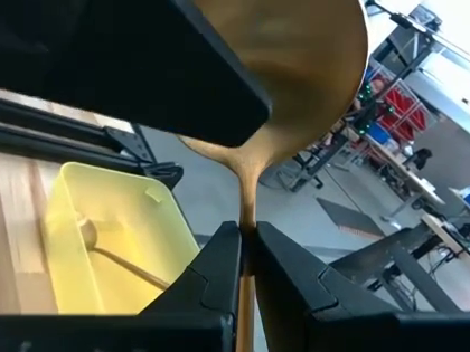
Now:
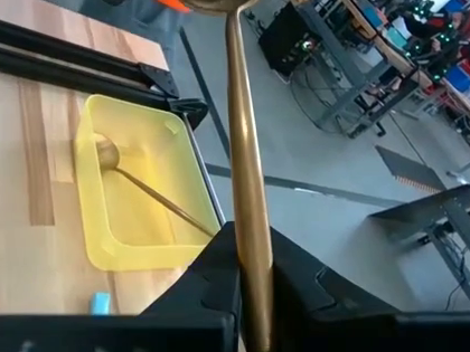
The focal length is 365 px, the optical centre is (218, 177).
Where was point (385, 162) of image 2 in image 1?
[327, 213]
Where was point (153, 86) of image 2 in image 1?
[123, 151]
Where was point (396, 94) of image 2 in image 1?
[329, 149]
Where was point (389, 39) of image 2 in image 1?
hidden
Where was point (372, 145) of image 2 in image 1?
[313, 198]
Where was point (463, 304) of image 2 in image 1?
hidden
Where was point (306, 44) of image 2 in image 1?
hidden
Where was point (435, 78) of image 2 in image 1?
[361, 133]
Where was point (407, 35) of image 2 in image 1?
hidden
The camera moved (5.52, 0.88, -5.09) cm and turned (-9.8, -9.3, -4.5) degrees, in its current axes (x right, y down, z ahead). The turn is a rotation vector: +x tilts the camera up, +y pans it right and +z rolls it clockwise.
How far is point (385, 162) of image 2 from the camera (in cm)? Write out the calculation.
Match in image 1: (327, 213)
Lens distortion: small
Without the rotation = (327, 213) rotated by (9.8, 9.3, 4.5) degrees = (394, 162)
Shift in x = 394 - 385 = 9 px, too small to triangulate
Depth ≈ 364.5 cm
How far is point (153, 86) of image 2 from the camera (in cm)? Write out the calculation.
Match in image 1: (123, 151)
Lens distortion: small
Without the rotation = (123, 151) rotated by (9.8, 9.3, 4.5) degrees = (187, 83)
Shift in x = 187 - 153 = 34 px
Pixels from centre = 187 - 218 = -31 px
Depth = (focal length * move right - pixels from centre * move ahead) / shift = (365 * 5.52 - (-31) * (-5.09)) / 34 = (2014.8 - 157.79) / 34 = 1857.01 / 34 = 54.6 cm
